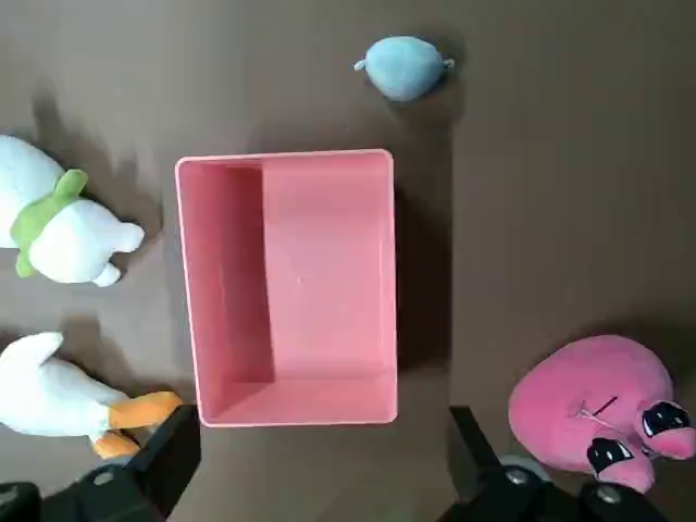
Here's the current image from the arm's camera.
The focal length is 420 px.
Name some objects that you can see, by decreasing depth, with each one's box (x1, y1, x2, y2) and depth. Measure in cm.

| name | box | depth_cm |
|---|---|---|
| pink plastic box | [176, 150, 397, 426] | 57.8 |
| white plush toy | [0, 332, 182, 458] | 54.5 |
| white plush toy | [0, 136, 145, 287] | 48.8 |
| small blue plush toy | [355, 36, 455, 102] | 48.0 |
| pink plush toy | [509, 336, 696, 493] | 46.2 |

